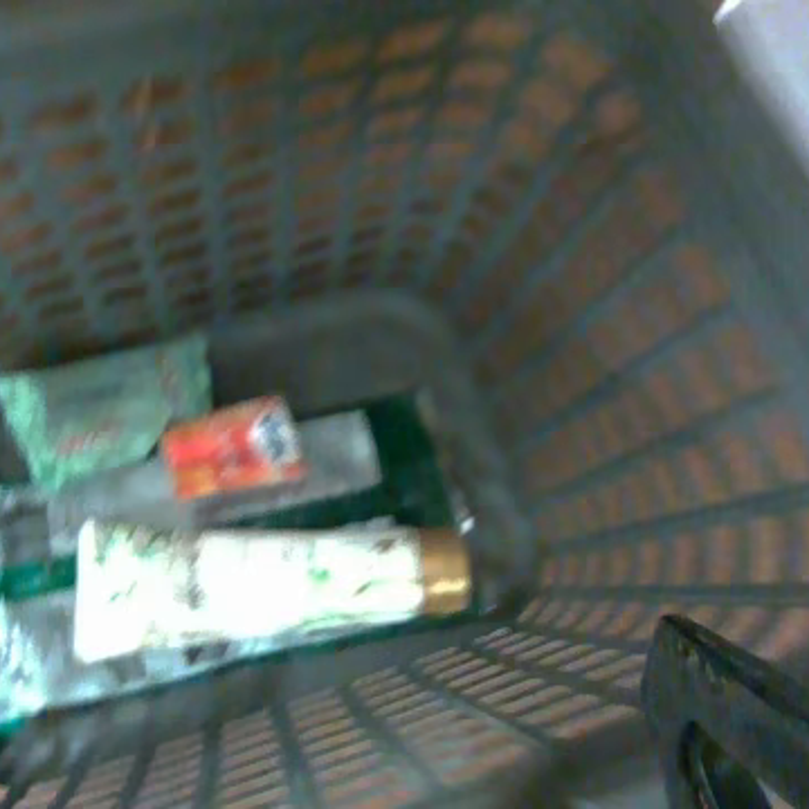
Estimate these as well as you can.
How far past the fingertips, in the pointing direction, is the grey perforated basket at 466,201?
around 32.2 centimetres
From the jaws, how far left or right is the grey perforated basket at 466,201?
right by 8.7 centimetres
